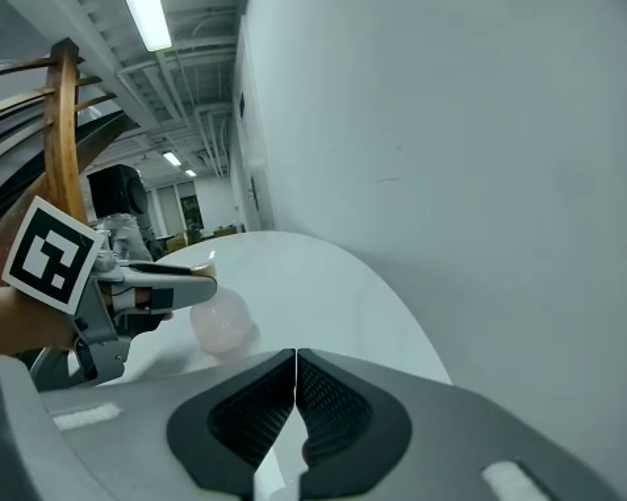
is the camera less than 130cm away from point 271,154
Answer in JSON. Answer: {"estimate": true}
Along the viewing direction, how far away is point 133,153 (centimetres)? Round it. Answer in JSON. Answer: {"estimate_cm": 249}
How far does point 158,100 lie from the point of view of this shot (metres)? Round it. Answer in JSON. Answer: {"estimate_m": 1.70}
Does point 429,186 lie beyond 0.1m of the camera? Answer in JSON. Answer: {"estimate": true}
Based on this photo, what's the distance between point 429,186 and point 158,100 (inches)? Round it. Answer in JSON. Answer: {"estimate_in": 119}
